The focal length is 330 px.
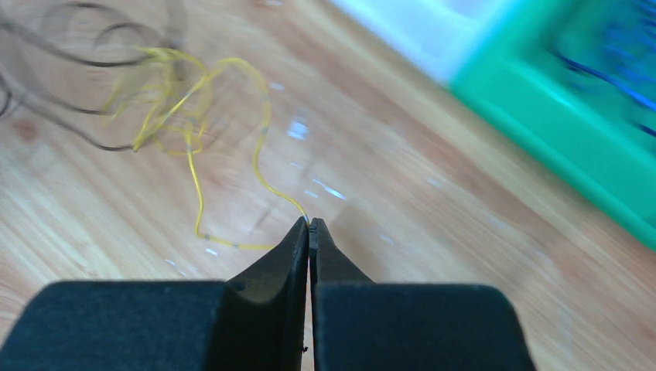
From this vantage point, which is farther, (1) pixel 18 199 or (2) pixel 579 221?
(1) pixel 18 199

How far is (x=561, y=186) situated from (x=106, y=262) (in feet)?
0.857

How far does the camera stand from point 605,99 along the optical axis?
170mm

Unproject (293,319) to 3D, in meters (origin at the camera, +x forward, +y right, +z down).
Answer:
(0.068, -0.006, 0.028)

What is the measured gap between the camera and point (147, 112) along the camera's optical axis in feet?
0.656

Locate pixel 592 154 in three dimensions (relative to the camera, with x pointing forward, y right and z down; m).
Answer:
(0.138, 0.112, -0.012)

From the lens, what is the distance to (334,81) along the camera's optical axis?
0.624 ft

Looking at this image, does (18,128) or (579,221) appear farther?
(18,128)

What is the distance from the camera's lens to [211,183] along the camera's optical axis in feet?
0.635

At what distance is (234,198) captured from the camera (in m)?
0.192

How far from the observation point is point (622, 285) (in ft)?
0.559

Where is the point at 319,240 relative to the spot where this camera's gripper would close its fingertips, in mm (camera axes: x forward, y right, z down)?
(-35, 4, 0)

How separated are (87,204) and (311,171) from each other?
0.454ft

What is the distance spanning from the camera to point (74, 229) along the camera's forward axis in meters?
0.200

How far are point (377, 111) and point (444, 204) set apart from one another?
63mm

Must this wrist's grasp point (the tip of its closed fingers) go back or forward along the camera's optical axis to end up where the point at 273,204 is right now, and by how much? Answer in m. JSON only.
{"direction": "forward", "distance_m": 0.040}

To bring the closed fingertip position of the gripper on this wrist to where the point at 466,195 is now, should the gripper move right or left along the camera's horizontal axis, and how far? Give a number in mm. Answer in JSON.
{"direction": "right", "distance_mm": 83}

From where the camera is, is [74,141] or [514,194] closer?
[514,194]

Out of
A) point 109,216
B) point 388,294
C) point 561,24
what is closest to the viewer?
point 388,294

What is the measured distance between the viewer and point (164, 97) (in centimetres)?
19.9

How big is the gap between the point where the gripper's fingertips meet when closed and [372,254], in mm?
50

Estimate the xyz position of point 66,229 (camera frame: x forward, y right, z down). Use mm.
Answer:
(200, -157, 28)

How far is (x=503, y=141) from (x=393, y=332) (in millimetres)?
178

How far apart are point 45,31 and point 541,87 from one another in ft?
0.926

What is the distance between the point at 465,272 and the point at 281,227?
0.338 feet

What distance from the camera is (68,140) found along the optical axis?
204mm

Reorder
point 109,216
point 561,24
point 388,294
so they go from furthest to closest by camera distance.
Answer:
point 109,216
point 561,24
point 388,294
